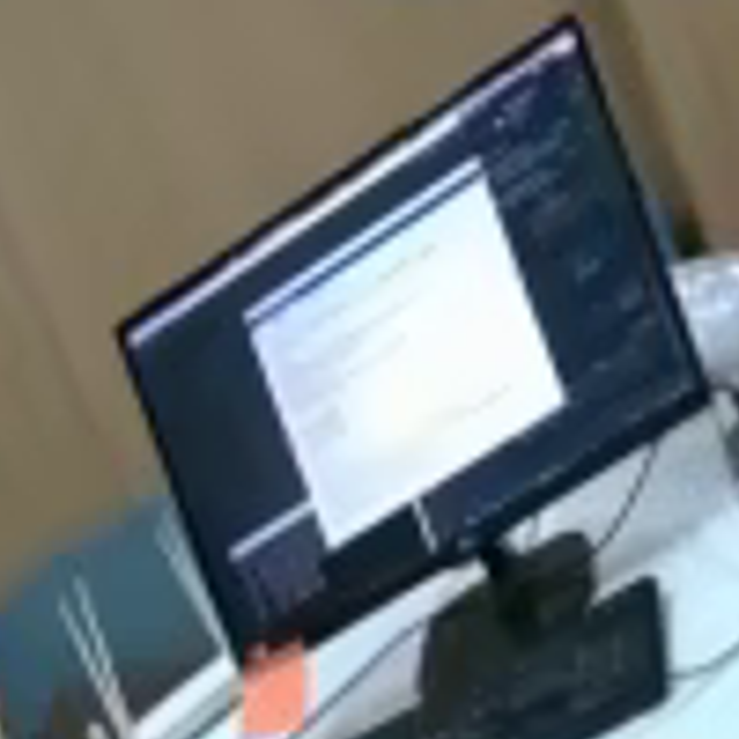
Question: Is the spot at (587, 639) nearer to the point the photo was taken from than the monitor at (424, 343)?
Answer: yes

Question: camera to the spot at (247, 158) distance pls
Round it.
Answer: The camera is 2.9 m from the spot at (247, 158).

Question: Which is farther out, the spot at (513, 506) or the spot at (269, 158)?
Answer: The spot at (269, 158), by depth.

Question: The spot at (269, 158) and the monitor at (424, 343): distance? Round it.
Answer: They're about 1.9 m apart.

